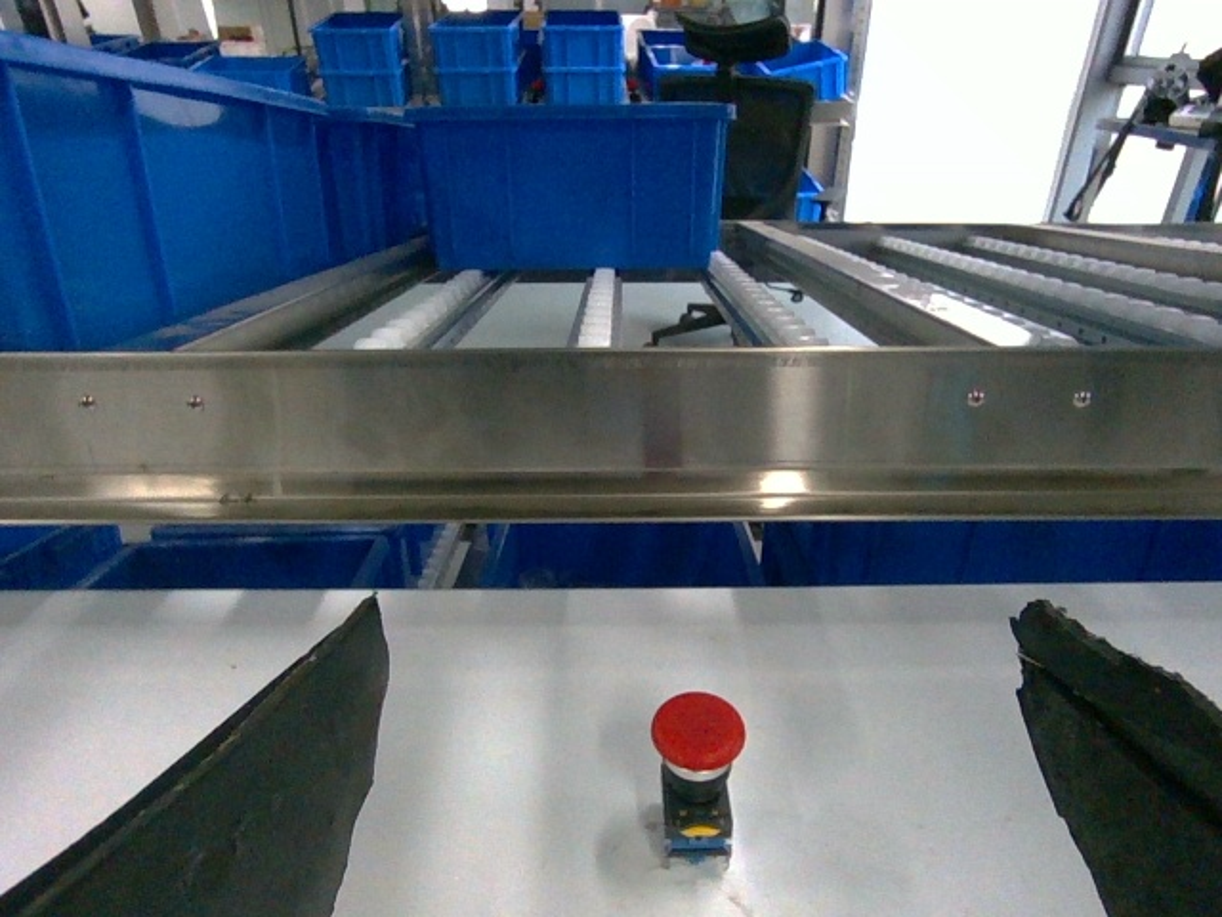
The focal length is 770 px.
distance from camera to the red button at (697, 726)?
about 31.2 centimeters
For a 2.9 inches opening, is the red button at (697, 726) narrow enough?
yes
